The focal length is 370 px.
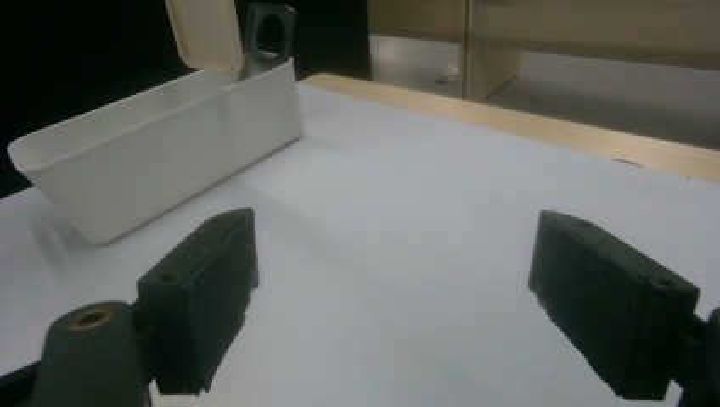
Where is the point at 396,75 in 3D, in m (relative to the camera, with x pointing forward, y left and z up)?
(2.506, -0.252, 0.872)

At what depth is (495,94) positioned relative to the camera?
205.6cm

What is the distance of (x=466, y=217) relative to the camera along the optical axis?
314 mm

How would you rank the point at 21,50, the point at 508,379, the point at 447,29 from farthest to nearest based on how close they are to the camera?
the point at 447,29
the point at 21,50
the point at 508,379

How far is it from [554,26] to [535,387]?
1.631m

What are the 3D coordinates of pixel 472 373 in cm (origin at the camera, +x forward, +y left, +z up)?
(21.2, -6.5, -9.8)

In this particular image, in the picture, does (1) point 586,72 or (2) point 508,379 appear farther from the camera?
(1) point 586,72

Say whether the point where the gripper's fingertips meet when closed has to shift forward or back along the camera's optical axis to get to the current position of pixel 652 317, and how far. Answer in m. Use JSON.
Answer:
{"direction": "back", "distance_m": 0.049}

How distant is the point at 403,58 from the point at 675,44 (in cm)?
176.4

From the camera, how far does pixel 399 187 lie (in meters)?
0.362

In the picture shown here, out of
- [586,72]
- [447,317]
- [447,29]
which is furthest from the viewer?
[586,72]

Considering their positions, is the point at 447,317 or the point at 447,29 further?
the point at 447,29

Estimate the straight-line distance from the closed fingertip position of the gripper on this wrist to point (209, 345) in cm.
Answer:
6.0

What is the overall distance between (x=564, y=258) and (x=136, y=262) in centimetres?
34.8

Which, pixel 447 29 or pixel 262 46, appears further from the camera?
pixel 447 29

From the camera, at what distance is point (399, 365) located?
0.729 feet

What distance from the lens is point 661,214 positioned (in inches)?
11.26

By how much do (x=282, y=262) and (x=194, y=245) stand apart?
232 millimetres

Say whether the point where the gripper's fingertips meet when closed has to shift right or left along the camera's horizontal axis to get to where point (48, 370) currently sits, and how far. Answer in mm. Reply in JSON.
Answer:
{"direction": "left", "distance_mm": 51}

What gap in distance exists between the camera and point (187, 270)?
6.6cm

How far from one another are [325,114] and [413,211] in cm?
24.8

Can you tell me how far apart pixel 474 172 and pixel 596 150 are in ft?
0.500

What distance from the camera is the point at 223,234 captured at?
3.17 inches

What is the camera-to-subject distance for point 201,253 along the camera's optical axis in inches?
2.87

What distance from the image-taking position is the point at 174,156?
1.188 ft

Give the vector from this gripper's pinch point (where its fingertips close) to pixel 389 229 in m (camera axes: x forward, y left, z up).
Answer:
(0.204, -0.017, -0.016)

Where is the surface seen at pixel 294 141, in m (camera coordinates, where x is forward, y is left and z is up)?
(0.464, 0.081, 0.078)
